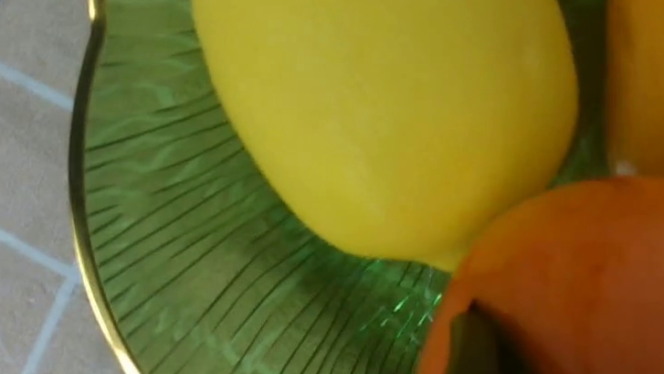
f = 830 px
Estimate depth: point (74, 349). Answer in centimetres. 23
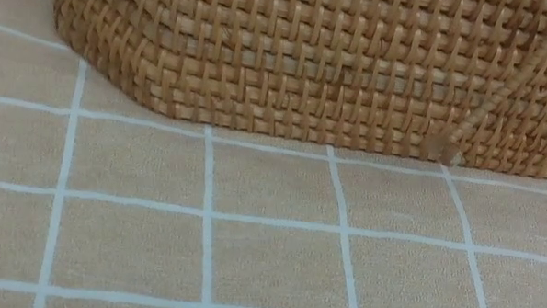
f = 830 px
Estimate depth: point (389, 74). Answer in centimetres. 29
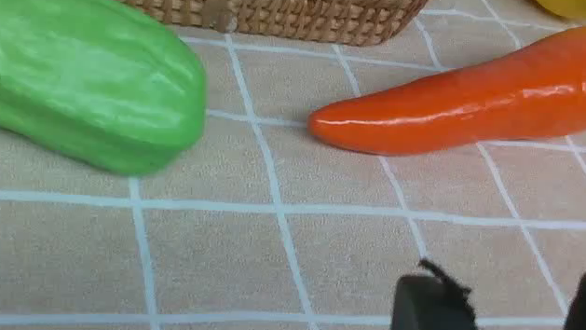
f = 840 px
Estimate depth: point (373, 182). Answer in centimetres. 31
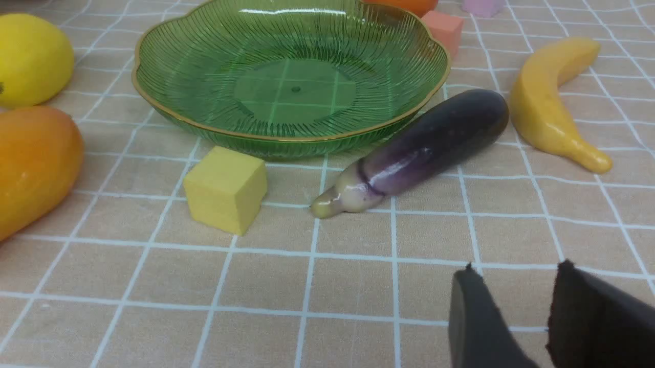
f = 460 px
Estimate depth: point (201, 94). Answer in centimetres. 39
